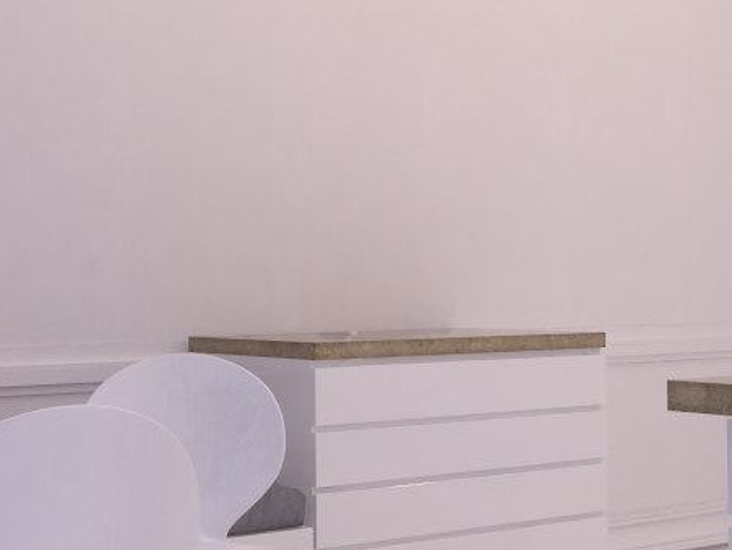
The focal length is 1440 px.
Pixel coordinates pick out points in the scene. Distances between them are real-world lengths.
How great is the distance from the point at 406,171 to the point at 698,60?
1.51 metres

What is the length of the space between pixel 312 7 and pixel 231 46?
13.1 inches

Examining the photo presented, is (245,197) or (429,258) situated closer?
(245,197)

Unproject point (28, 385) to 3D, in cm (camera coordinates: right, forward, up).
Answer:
(-92, 390, -30)

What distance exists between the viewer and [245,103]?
4352 mm

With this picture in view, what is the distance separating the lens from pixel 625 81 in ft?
17.5

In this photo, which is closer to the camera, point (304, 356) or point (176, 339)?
point (304, 356)

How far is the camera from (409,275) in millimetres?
4717

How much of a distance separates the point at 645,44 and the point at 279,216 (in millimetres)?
1761

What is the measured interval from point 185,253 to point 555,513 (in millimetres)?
1307

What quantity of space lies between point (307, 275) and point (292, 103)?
536 millimetres

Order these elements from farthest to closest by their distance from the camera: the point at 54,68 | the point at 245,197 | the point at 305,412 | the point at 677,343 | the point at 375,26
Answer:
1. the point at 677,343
2. the point at 375,26
3. the point at 245,197
4. the point at 54,68
5. the point at 305,412

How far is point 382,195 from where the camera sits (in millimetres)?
4653

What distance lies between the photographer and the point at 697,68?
5559 mm

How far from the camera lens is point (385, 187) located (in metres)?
4.66

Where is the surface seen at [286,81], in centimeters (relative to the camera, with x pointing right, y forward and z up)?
(-25, 444, 60)

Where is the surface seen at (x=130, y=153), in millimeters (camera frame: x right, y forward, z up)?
(-678, 4121, 350)

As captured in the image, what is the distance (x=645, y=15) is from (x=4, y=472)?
13.6ft

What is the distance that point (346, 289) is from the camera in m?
4.57

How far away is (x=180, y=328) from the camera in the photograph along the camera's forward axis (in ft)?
13.8

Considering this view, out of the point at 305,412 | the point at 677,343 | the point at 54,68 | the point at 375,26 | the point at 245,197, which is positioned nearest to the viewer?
the point at 305,412

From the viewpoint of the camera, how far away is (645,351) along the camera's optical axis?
17.5 ft

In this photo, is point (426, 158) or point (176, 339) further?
point (426, 158)
